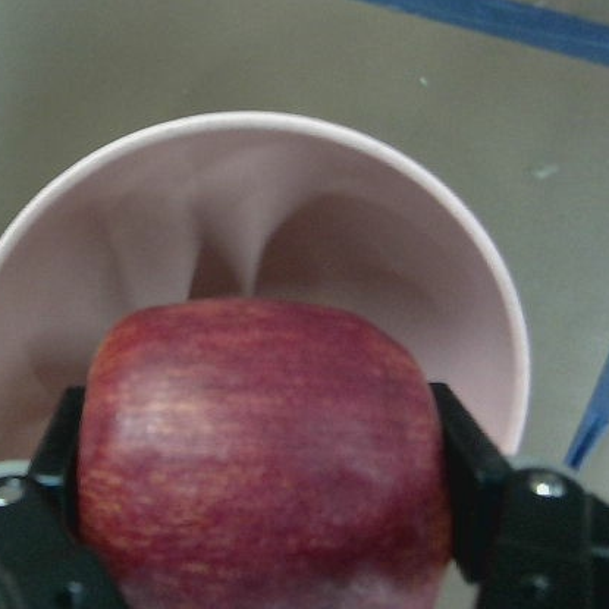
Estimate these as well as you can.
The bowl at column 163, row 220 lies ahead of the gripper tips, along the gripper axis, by 3.9 centimeters.
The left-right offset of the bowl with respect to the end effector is 2.4 centimeters left.
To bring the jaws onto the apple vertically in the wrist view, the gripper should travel 1.9 centimeters up.
